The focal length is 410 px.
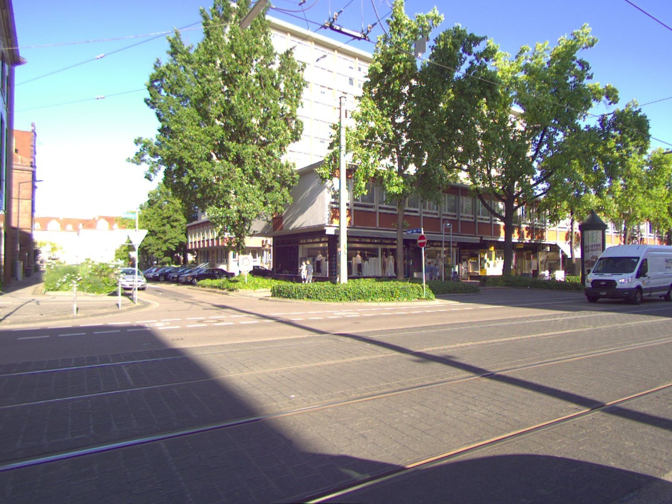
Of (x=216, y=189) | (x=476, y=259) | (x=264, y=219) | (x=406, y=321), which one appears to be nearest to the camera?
(x=406, y=321)

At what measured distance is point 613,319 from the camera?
11566 mm

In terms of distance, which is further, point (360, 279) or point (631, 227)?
point (631, 227)

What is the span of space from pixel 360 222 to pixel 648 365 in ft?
75.2

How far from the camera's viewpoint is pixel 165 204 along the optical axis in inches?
2998

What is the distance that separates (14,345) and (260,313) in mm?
6874

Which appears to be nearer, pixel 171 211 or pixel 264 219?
pixel 264 219

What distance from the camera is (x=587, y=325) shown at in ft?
34.9

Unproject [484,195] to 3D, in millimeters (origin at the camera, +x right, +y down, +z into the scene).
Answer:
(13238, -4832, 37621)

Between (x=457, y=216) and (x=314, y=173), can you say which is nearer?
(x=314, y=173)

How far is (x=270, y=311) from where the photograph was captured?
15.0 meters

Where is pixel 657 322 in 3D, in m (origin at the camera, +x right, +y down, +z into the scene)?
(8.29, 1.75, 11.01)

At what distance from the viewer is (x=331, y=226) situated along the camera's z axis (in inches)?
1091

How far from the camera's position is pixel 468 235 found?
119 feet

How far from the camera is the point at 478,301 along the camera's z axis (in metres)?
18.2

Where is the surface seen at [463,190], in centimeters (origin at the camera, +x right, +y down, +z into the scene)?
(1086, -503, 3570)

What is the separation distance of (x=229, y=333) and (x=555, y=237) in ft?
141

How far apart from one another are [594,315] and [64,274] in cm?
2399

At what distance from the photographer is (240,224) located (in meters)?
27.8

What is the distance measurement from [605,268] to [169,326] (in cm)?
1945

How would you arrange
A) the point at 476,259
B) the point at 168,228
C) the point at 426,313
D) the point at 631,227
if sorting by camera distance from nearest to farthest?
the point at 426,313 → the point at 476,259 → the point at 631,227 → the point at 168,228

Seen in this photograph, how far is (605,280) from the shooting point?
64.1ft

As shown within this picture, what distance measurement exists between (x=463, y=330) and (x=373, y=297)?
9.22 meters
